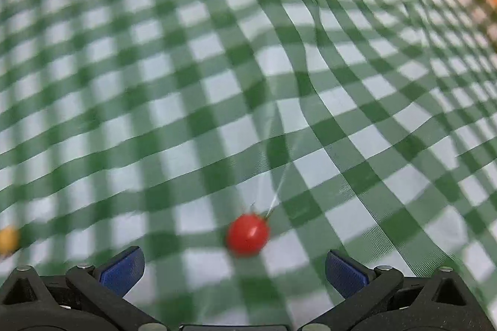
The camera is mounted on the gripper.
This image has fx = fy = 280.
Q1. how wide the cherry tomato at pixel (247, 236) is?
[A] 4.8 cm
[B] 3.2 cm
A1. B

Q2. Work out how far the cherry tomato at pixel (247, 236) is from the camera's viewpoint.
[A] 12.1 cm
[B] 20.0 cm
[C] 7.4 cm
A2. B

